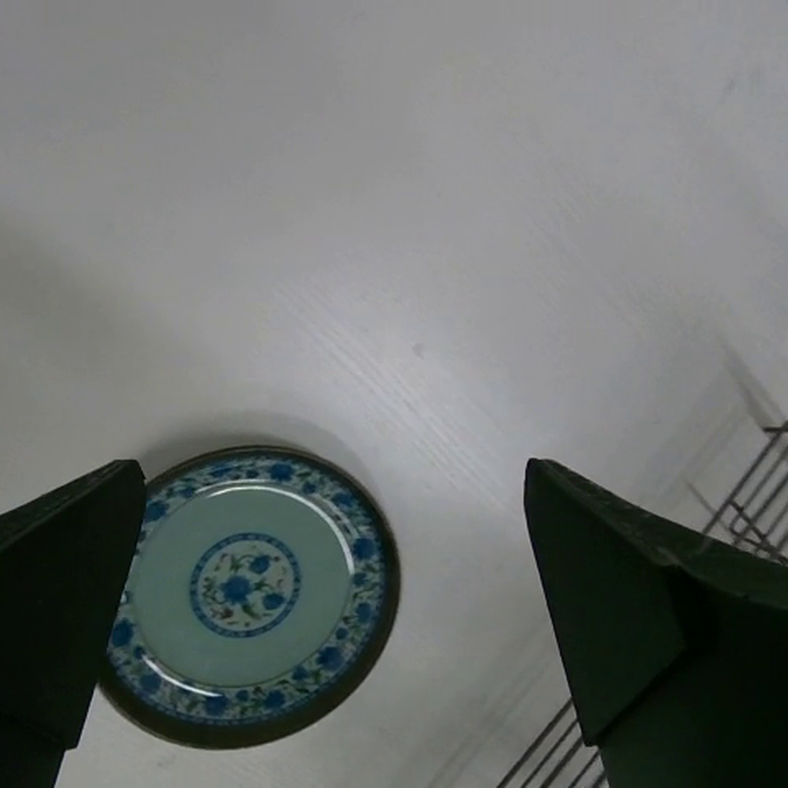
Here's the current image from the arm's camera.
Q1. Looking across the image horizontally, which side of the blue-patterned plate located at (256,614) are the gripper fingers on?
A1. Right.

Q2. Does 0.06 m of forward motion overshoot the blue-patterned plate located at (256,614), in terms of where the gripper's fingertips end up?
A2. Yes.

